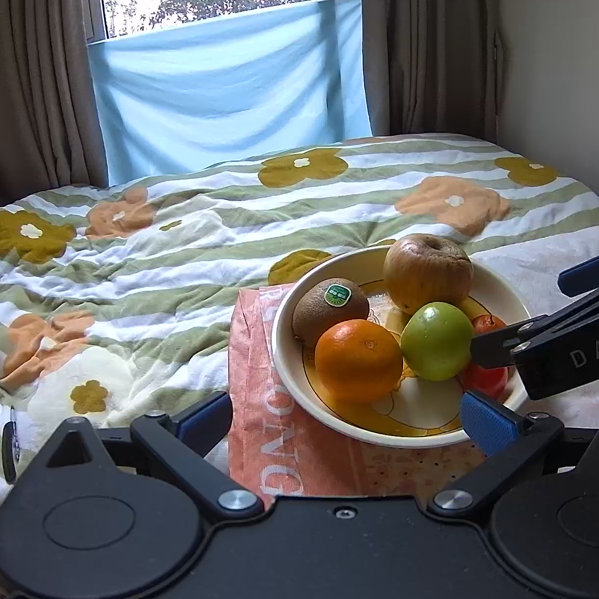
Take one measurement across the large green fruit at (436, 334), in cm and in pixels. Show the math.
Real size ≈ 5.3 cm
Endpoints: (430, 380), (442, 302)
Size in pixels = √((442 - 430)² + (380 - 302)²) = 79 px
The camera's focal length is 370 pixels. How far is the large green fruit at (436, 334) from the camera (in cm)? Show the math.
Distance from the camera = focal length · real size / size in pixels = 370 · 5.3 / 79 = 24.8 cm
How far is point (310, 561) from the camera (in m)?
0.047
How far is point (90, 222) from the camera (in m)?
0.907
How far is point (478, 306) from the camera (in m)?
0.306
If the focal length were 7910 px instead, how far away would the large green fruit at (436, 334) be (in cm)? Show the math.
Distance from the camera = focal length · real size / size in pixels = 7910 · 5.3 / 79 = 530.7 cm
